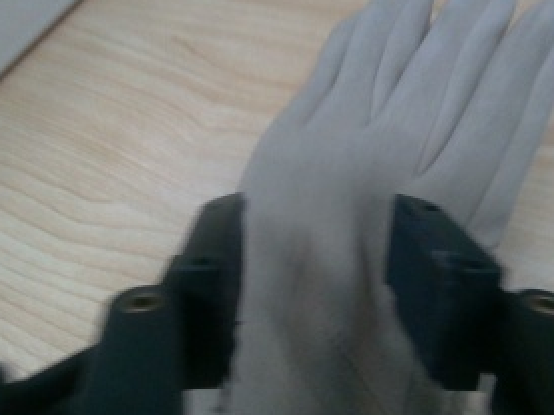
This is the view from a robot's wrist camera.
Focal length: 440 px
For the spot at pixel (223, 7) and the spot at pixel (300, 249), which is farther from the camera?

spot at pixel (223, 7)

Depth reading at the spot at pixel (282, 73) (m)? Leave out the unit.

0.204

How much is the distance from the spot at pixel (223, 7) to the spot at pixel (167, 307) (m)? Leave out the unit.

0.208

